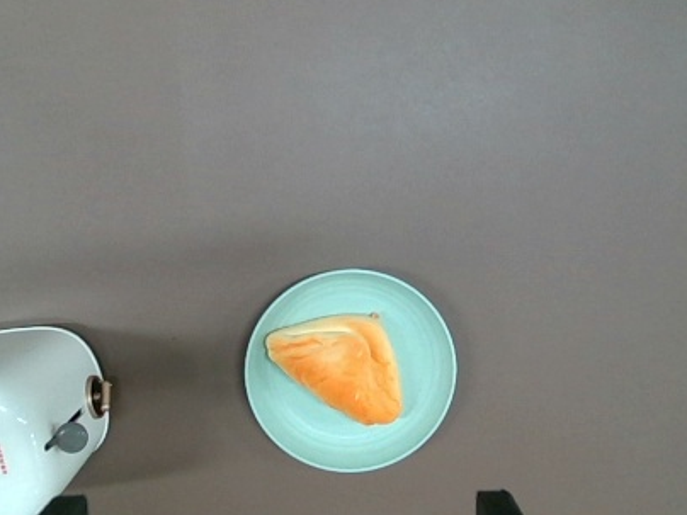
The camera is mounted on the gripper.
Subtracting the depth of the toaster button located at (68, 437) from that of the green plate located at (291, 413) gives 5.5 in.
In camera coordinates, the point at (19, 328) has a depth of 24.0 in.
The pastry located at (340, 367) has a depth from the camera of 23.3 in.
The green plate located at (291, 413) and the pastry located at (340, 367) are 3.3 in apart.
The distance separating the point at (111, 322) and the toaster button located at (68, 437) is roughly 5.8 in.
The camera depth at the point at (558, 386) is 25.8 in.
The picture puts the point at (92, 502) at a depth of 25.6 in.
The point at (111, 322) lies at roughly 24.5 in from the camera.
